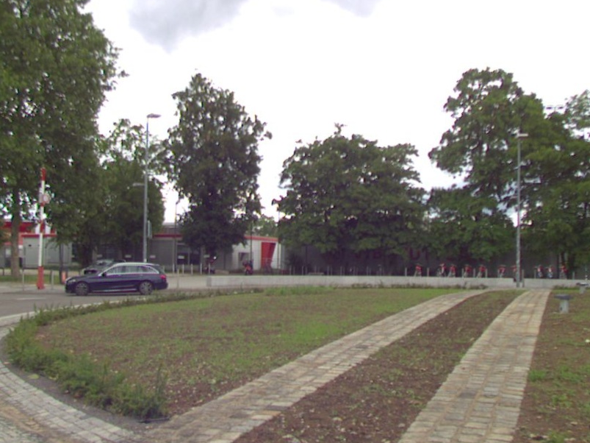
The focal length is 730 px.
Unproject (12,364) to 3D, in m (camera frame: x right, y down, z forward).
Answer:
(-3.46, 1.70, 8.71)

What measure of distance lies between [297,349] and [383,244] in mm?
48212

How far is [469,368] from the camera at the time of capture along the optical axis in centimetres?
828

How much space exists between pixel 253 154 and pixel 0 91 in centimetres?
2618

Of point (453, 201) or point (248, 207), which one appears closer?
point (453, 201)

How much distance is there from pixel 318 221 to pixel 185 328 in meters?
41.6

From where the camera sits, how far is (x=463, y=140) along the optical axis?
54.3m

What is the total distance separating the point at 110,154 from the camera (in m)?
63.0

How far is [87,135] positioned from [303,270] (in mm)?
24707

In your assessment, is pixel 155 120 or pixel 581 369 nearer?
pixel 581 369

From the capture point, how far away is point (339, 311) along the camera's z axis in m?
15.9

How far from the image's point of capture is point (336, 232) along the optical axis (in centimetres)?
5510

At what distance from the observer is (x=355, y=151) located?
56.4 meters

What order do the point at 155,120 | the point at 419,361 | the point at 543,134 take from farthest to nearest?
the point at 543,134, the point at 155,120, the point at 419,361

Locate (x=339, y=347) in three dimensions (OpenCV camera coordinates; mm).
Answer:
(617, 1711, 10282)

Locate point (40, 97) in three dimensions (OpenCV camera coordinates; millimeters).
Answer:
(-14536, -6846, 40878)

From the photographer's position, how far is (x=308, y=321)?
14.1 meters

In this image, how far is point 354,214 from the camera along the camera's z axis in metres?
53.9

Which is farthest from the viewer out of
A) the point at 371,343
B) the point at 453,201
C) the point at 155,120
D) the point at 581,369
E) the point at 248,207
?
the point at 248,207

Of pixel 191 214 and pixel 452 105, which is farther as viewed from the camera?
pixel 191 214

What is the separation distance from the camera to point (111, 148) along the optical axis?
204ft

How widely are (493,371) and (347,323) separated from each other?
559 cm

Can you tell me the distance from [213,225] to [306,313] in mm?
44898
